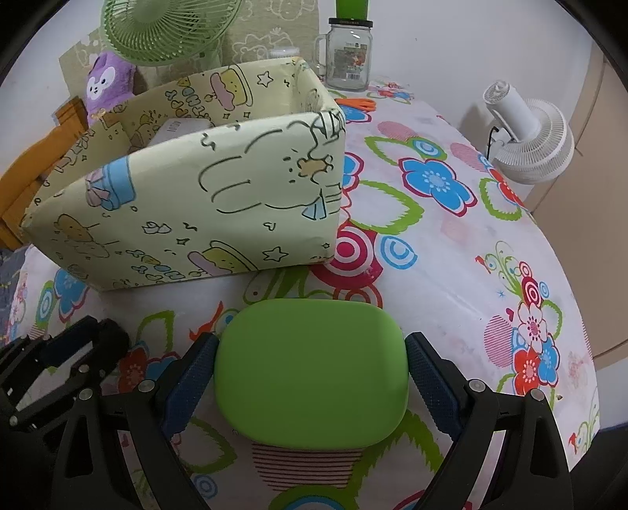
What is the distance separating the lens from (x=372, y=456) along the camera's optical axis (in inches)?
3.78

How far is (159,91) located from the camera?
0.139 m

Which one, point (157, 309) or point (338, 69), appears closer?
point (157, 309)

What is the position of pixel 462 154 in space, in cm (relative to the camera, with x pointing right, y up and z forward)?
(18.6, 14.2, 23.4)

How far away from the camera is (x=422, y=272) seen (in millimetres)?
151

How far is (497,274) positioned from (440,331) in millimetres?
77

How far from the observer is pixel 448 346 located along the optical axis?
12.5 cm

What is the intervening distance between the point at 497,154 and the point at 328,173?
66.5 centimetres

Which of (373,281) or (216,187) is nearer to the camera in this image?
(216,187)

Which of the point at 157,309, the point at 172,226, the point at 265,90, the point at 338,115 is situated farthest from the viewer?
the point at 265,90

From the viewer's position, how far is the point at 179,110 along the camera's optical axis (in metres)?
0.160

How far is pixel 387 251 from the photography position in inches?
6.27

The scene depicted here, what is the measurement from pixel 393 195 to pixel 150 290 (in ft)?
0.669

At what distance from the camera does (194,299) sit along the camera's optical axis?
14.3cm

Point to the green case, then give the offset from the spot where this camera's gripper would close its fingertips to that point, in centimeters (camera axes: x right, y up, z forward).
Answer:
(309, 373), offset (-0.2, -0.9, -3.1)

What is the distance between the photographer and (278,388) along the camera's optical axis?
94mm

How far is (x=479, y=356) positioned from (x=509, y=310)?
0.162 ft

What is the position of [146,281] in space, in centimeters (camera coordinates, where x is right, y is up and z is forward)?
(-11.1, -0.8, 13.4)
